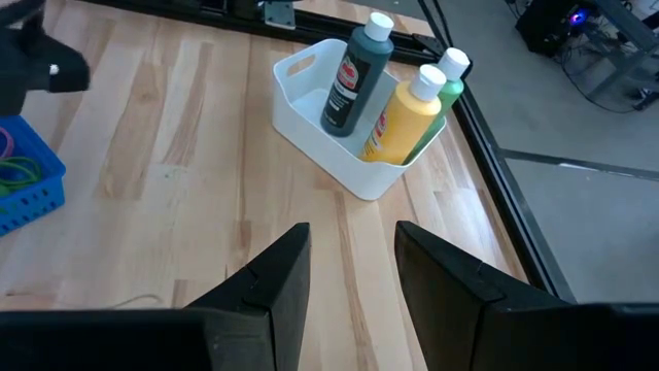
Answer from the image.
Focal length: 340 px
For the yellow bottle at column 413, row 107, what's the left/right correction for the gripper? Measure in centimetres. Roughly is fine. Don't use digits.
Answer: Right by seven centimetres.
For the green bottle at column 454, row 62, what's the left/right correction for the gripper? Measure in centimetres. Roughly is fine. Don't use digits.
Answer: Right by twelve centimetres.
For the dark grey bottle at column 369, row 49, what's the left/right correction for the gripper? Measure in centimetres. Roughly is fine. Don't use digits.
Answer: Right by three centimetres.
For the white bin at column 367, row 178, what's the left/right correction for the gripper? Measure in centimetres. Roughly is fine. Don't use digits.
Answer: Right by three centimetres.
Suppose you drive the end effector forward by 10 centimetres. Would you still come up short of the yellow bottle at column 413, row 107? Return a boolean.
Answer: True
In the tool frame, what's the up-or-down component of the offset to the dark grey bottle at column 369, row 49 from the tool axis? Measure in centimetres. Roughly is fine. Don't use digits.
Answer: Up by six centimetres.
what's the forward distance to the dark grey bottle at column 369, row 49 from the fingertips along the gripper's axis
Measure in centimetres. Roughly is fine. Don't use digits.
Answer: Twenty-nine centimetres.
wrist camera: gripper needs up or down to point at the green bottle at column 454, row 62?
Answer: Up.
